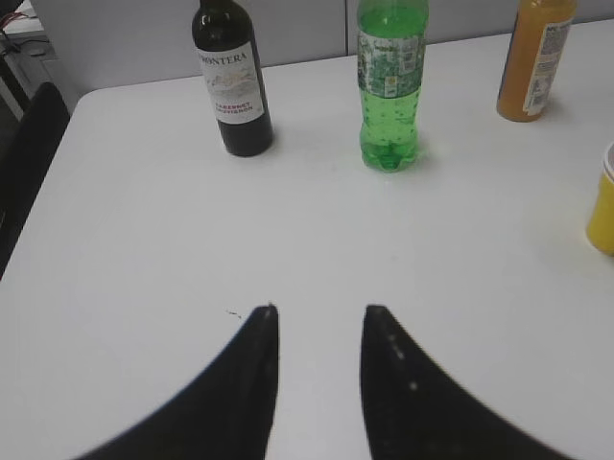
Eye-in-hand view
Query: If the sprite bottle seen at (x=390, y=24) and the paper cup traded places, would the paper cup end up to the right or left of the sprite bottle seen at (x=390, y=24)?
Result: left
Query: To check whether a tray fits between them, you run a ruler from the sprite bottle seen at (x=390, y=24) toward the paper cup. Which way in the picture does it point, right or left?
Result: right
